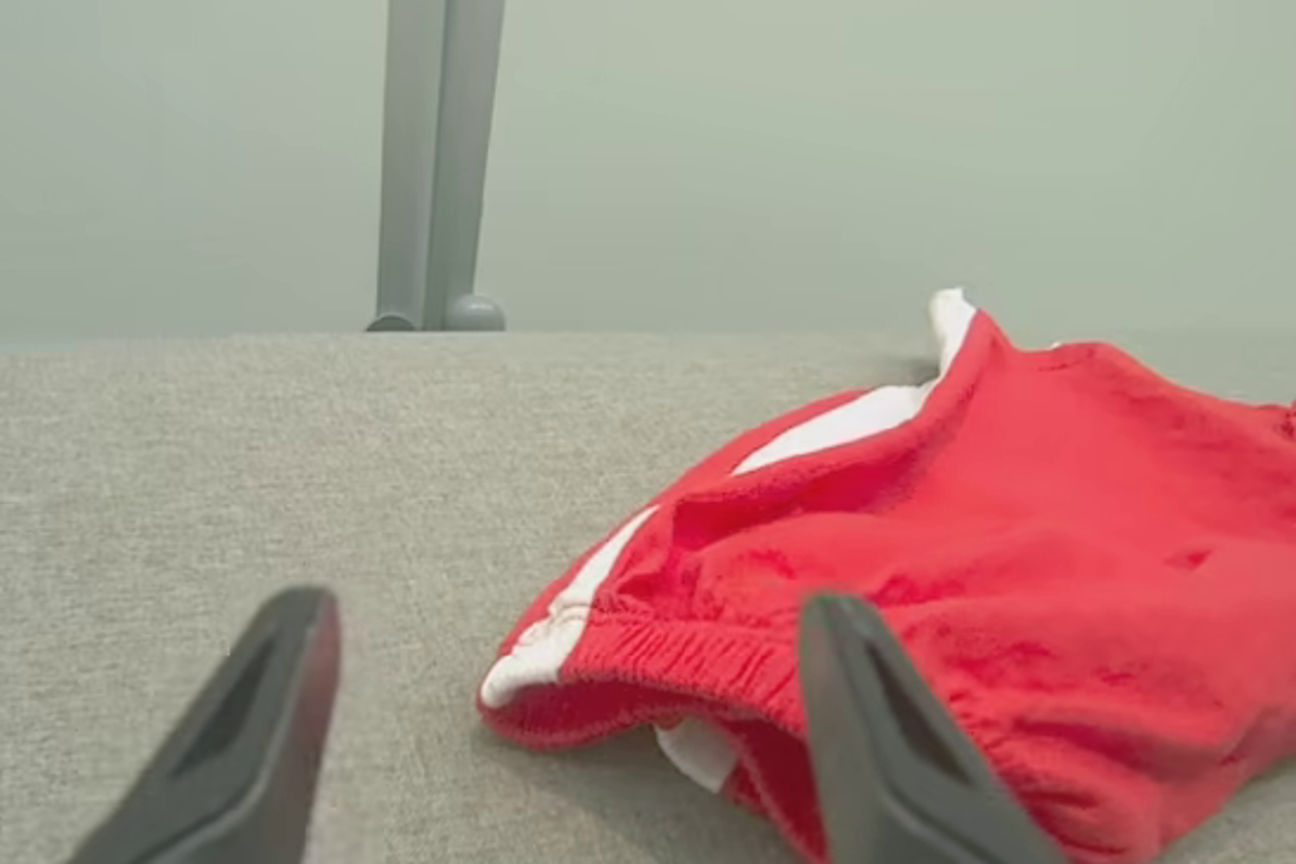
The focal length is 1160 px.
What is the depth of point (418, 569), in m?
0.282
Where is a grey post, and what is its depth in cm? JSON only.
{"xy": [437, 31], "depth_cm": 66.2}
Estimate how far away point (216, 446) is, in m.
0.324
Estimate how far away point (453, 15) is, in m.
0.662
